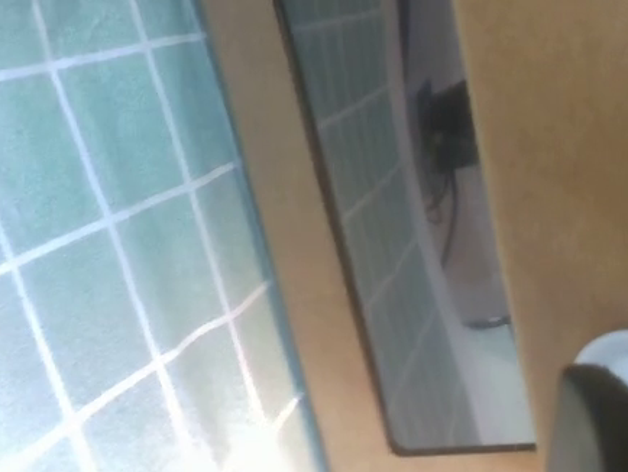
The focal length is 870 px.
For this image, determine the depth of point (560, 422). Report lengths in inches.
4.6
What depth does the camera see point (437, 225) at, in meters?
0.309
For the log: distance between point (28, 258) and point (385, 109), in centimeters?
13.0
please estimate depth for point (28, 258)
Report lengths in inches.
9.7
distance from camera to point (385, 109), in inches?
12.0
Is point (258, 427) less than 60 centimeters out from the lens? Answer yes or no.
yes
